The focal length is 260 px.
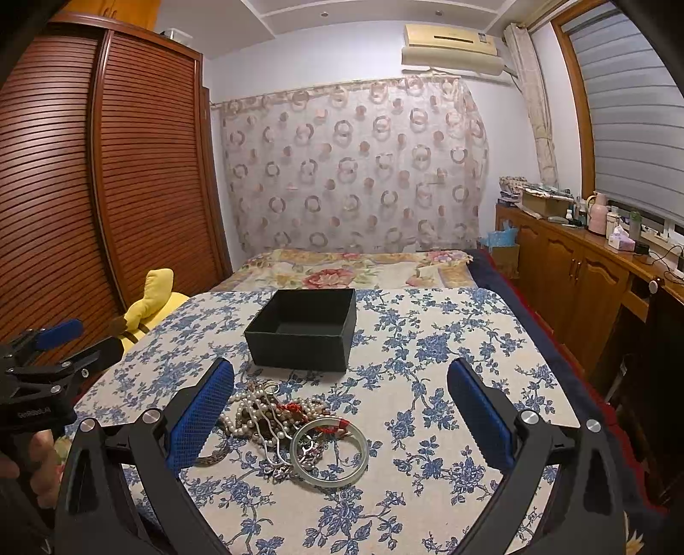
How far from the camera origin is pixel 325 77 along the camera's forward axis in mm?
1702

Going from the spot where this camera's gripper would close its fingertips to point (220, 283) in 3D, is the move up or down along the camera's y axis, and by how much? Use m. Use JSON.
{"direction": "up", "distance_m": 0.060}

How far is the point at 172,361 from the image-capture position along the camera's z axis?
1.148 feet

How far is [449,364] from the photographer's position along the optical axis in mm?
308

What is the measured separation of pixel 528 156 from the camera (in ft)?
5.511

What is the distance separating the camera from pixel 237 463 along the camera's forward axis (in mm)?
200

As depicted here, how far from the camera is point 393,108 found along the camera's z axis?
5.773 feet

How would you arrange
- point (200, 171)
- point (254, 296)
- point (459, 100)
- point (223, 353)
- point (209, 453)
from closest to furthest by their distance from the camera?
1. point (209, 453)
2. point (223, 353)
3. point (254, 296)
4. point (200, 171)
5. point (459, 100)

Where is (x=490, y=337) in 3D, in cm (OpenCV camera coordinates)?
(22.3, 7.3, 34.1)

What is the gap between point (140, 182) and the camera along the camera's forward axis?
790 millimetres

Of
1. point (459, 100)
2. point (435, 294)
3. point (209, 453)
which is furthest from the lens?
point (459, 100)

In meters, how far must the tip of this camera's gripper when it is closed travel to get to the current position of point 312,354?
0.189

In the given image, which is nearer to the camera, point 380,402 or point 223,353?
point 380,402

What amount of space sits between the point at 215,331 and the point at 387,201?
6.416 ft

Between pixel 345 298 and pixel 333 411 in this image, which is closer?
pixel 333 411

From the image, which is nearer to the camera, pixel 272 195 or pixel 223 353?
pixel 223 353

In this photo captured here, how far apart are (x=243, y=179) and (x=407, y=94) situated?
162.9 cm

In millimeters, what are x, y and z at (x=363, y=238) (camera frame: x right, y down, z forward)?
(199, -432, 2264)

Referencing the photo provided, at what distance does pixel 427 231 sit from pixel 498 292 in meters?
1.256

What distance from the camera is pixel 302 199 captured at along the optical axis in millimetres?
2176

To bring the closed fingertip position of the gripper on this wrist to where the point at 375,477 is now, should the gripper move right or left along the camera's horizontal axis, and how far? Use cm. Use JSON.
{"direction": "right", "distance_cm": 3.0}

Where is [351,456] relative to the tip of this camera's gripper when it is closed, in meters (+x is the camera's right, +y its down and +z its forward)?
(0.009, 0.120, 0.079)

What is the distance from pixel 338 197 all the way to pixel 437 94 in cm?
127.9

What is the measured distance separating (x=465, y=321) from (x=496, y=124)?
224.4 cm

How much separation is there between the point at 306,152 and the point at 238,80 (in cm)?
105.8

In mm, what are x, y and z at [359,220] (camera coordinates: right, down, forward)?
(159, -575, 2202)

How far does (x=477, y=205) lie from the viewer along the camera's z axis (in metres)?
1.956
